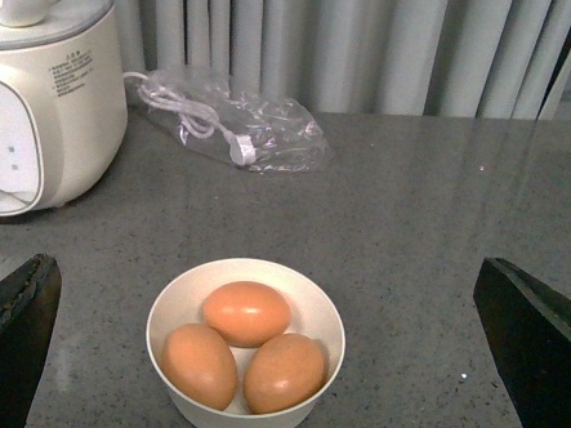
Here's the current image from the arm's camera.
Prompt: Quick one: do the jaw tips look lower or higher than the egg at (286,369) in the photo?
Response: The jaw tips are higher in the photo.

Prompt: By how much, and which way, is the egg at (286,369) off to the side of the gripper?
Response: It's 30 millimetres to the right.

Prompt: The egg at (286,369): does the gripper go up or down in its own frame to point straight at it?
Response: It's down.

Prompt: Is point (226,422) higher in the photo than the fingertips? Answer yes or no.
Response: No.

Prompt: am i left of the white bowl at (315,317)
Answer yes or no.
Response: yes

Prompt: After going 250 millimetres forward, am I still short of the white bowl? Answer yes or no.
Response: no

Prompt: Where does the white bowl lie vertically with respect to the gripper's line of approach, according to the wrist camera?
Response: Jog 187 millimetres down.

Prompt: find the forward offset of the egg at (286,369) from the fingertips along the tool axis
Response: 111 millimetres from the fingertips.

